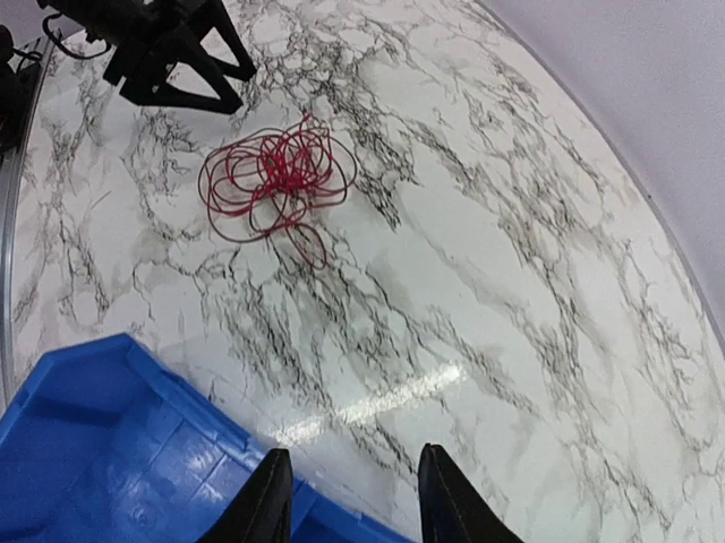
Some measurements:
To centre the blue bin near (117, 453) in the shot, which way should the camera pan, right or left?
left
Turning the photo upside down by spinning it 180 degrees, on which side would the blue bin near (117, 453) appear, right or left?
right
